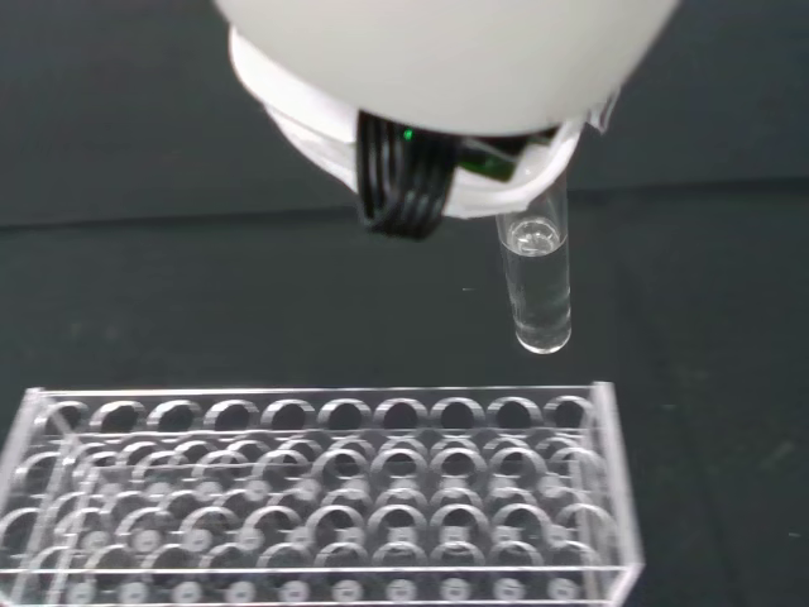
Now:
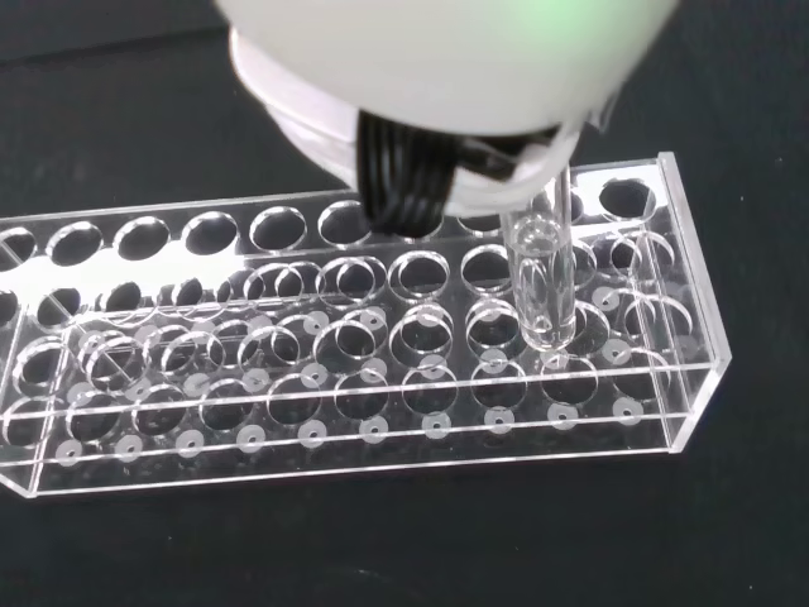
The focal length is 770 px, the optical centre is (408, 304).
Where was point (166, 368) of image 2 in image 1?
[174, 525]
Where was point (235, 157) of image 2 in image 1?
[247, 335]
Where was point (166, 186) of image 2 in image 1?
[184, 356]
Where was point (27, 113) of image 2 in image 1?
[68, 278]
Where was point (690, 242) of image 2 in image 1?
[615, 463]
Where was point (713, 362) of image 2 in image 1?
[630, 566]
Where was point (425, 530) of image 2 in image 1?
out of view
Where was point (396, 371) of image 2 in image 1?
[373, 543]
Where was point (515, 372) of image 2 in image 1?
[471, 554]
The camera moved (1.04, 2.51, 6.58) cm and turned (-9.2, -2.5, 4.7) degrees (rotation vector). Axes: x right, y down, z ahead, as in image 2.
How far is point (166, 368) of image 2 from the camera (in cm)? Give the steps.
Match in image 1: (174, 525)
Lens distortion: small
Without the rotation = (174, 525) rotated by (9.2, 2.5, -4.7) degrees = (230, 410)
Shift in x = 230 − 166 = 64 px
Pixels from centre = 230 − 408 = -178 px
Depth = (focal length × move right − pixels from centre × move ahead) ÷ shift = (770 × 1.04 − (-178) × 6.58) ÷ 64 = (800.8 − (-1171.24)) ÷ 64 = 1972.04 ÷ 64 = 30.8 cm
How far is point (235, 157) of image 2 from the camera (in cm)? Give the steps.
Match in image 1: (247, 335)
Lens distortion: small
Without the rotation = (247, 335) rotated by (9.2, 2.5, -4.7) degrees = (279, 223)
Shift in y = 223 − 157 = 66 px
Pixels from centre = 223 − 304 = -81 px
Depth = (focal length × move down − pixels from centre × move ahead) ÷ shift = (770 × 2.51 − (-81) × 6.58) ÷ 66 = (1932.7 − (-532.98)) ÷ 66 = 2465.68 ÷ 66 = 37.4 cm
